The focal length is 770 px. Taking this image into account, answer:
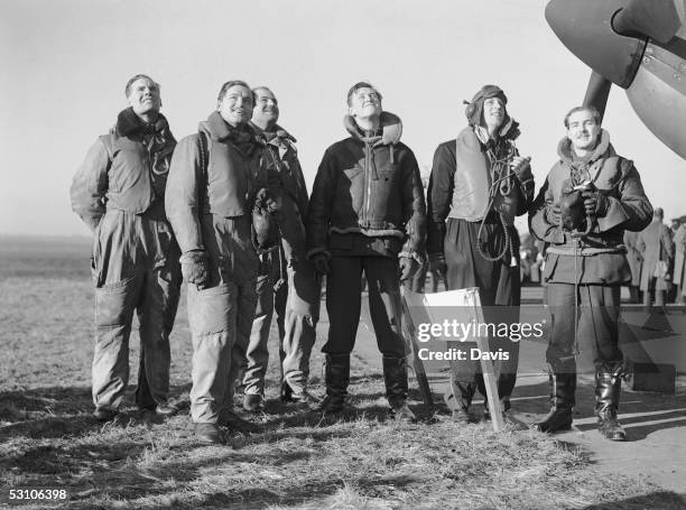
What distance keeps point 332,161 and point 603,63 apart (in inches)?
70.1

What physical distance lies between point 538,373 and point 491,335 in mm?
2137

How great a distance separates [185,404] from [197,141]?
1.97 metres

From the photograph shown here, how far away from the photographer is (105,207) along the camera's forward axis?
5.06m

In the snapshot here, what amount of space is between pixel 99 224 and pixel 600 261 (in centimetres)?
318

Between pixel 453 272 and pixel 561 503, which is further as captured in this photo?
pixel 453 272

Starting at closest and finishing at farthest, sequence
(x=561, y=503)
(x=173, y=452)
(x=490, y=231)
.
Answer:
(x=561, y=503)
(x=173, y=452)
(x=490, y=231)

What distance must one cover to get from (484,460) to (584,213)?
152 cm

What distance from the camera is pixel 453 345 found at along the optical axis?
16.5ft

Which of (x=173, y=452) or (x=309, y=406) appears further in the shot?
(x=309, y=406)

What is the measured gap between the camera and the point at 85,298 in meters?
18.8

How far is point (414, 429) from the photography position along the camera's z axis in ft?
15.5

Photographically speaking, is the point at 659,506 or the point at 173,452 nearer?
the point at 659,506

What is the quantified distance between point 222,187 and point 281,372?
6.21 feet

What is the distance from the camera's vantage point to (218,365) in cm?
447

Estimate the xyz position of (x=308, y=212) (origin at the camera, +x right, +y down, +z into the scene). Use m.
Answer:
(-0.23, -0.28, 5.16)

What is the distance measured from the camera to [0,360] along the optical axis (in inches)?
314

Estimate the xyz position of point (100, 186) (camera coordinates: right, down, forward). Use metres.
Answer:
(-1.58, -0.44, 5.01)

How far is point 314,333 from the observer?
18.8 feet

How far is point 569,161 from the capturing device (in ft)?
15.4

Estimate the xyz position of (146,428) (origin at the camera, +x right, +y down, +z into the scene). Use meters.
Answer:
(-1.21, 1.07, 4.75)

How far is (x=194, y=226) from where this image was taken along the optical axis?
14.3 ft

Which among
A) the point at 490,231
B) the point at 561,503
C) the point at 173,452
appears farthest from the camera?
the point at 490,231
